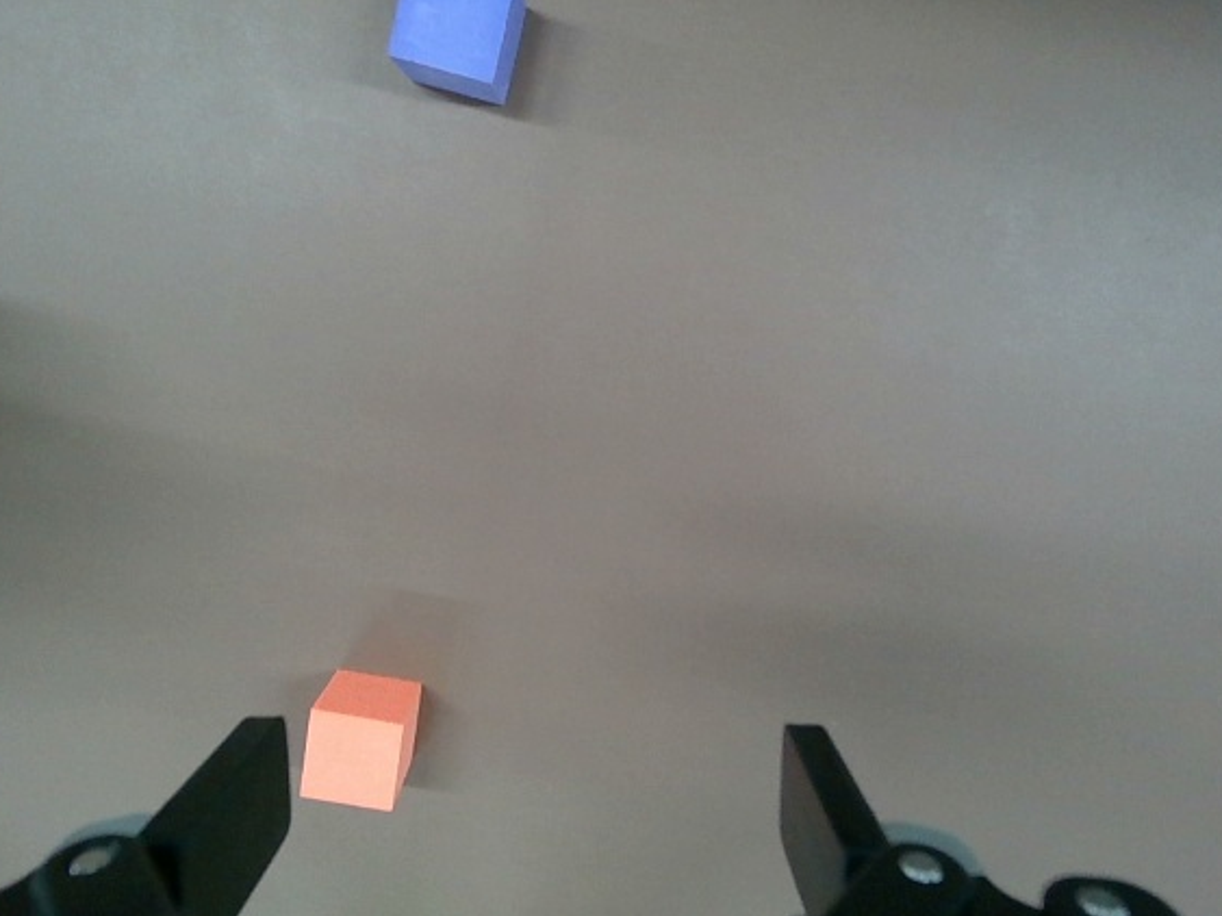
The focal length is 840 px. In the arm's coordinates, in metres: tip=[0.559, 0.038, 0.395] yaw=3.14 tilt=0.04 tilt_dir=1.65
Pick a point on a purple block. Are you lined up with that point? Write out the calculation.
Purple block: pixel (459, 22)
Going straight down, the gripper lands at: (573, 427)
Error right in the image: about -0.057 m
Error up in the image: about 0.235 m
Image right, in the arm's axes = (cos(yaw), sin(yaw)) = (cos(3.14), sin(3.14)) = (-1.000, 0.002)
Image up, in the arm's axes = (-sin(yaw), cos(yaw)) = (-0.002, -1.000)
Move = error right * image right + error up * image up = -0.057 * (-1.000, 0.002) + 0.235 * (-0.002, -1.000) = (0.057, -0.235) m
New position = tip + move = (0.559, 0.038) + (0.057, -0.235) = (0.616, -0.197) m
Distance to move = sqrt(0.057^2 + (-0.235)^2) = 0.242 m
Lined up (within 0.02 m)? 0.242 >= 0.02, so no
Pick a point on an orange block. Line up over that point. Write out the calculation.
Orange block: pixel (361, 739)
Going straight down, the gripper lands at: (573, 427)
Error right in the image: about -0.139 m
Error up in the image: about -0.190 m
Image right, in the arm's axes = (cos(yaw), sin(yaw)) = (cos(3.14), sin(3.14)) = (-1.000, 0.002)
Image up, in the arm's axes = (-sin(yaw), cos(yaw)) = (-0.002, -1.000)
Move = error right * image right + error up * image up = -0.139 * (-1.000, 0.002) + (-0.190) * (-0.002, -1.000) = (0.139, 0.190) m
New position = tip + move = (0.559, 0.038) + (0.139, 0.190) = (0.698, 0.228) m
Distance to move = sqrt(0.139^2 + 0.190^2) = 0.235 m
Already lined up (within 0.02 m)? 0.235 >= 0.02, so no
